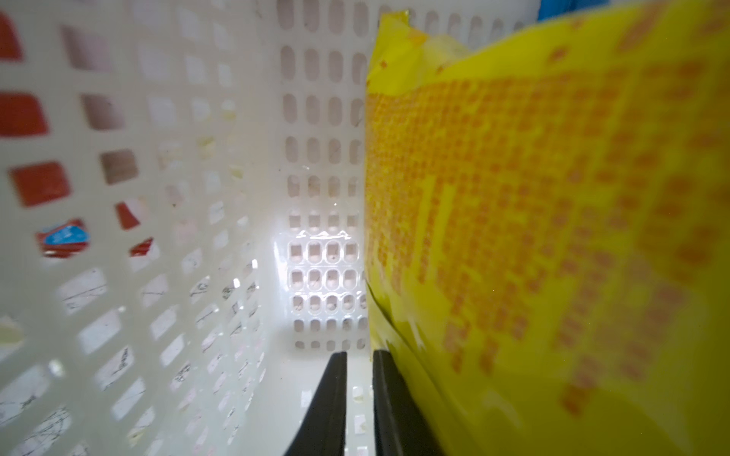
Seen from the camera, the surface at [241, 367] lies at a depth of 4.8 inches.
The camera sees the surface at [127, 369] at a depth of 2.6 inches.
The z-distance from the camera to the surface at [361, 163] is 4.7 inches.
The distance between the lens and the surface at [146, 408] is 2.9 inches.
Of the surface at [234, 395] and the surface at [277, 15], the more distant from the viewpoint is the surface at [234, 395].
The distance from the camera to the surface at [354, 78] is 4.1 inches.
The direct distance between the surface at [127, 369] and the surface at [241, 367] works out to 2.5 inches.
